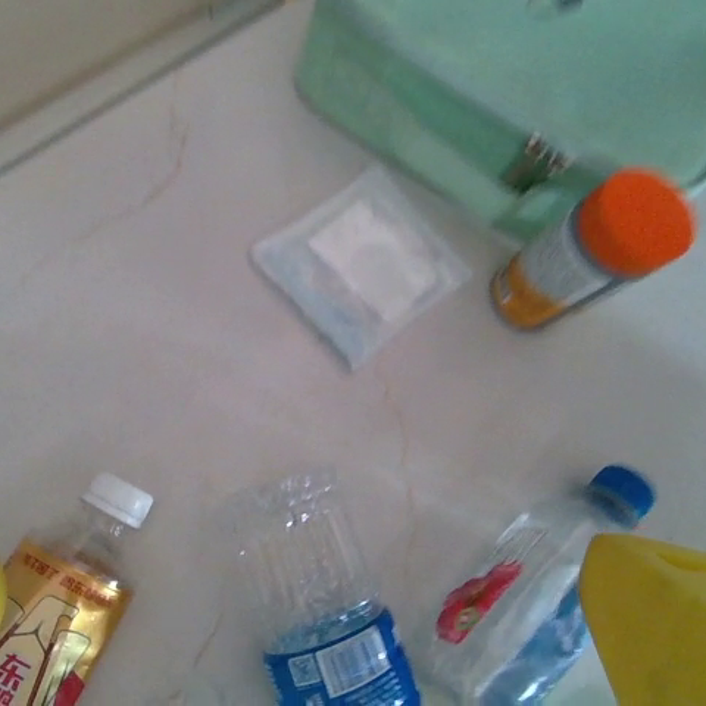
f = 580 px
does the orange jar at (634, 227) fall within 0.36 meters of gripper tips Answer: Yep
Is the bottle at (65, 577) sitting left or right of the fingertips? Answer: Left
Moving forward 0.3 meters along where it's aimed, does the hand stay short of the ribbed white cap? Answer: Nope
